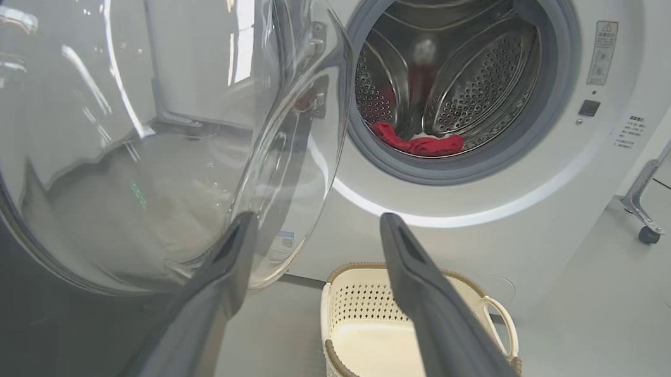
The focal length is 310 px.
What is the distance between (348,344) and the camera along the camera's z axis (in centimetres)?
57.1

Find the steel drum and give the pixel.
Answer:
(457,67)

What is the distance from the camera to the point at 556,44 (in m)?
0.399

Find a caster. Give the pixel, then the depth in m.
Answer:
(647,232), 0.996 m

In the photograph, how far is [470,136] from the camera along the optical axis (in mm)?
548

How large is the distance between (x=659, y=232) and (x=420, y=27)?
3.300 feet

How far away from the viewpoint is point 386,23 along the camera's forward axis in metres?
0.728

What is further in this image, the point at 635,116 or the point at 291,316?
the point at 291,316

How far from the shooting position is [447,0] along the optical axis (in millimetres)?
670

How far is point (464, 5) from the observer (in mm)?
669

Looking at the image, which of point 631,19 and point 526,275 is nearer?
point 631,19

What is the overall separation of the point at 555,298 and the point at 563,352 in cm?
15.4

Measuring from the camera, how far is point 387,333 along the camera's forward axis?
0.603 metres

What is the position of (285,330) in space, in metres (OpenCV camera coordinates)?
(-0.096, 0.275, 0.582)

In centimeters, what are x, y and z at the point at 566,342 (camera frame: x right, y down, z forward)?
(48.7, 32.6, 64.3)

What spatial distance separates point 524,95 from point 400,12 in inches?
15.14

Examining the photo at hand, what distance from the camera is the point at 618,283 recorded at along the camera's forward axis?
2.695ft

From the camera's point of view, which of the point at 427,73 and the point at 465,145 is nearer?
the point at 465,145

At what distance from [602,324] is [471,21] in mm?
750
